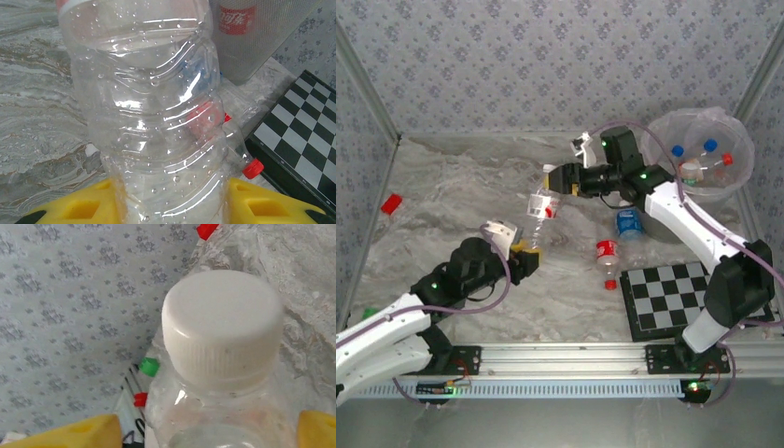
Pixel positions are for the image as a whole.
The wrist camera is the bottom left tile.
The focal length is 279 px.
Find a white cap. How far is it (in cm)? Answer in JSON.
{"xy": [223, 324], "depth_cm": 7.6}
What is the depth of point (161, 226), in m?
0.65
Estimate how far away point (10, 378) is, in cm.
62.5
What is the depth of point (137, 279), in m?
0.68
